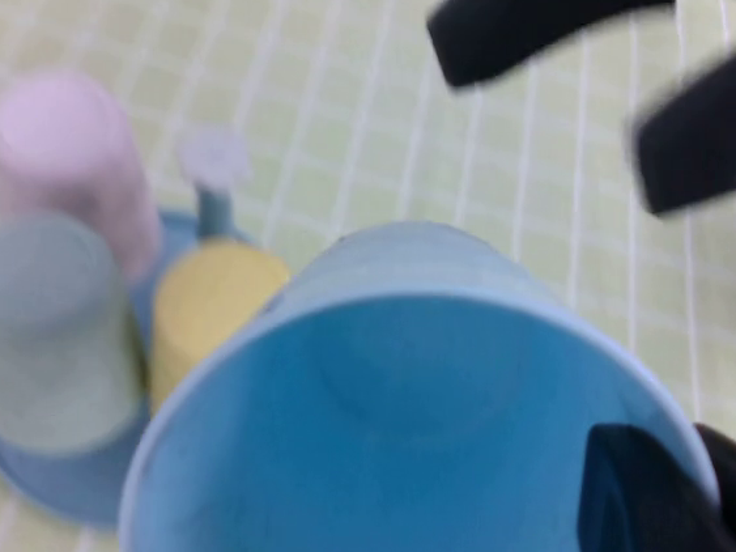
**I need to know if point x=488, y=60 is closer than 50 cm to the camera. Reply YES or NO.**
YES

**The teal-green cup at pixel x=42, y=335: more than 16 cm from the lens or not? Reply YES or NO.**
YES

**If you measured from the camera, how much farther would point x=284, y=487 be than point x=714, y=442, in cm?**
Something like 4.8 cm.

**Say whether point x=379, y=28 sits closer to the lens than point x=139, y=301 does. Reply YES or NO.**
NO

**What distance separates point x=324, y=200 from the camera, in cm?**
I'd say 55.5 cm.

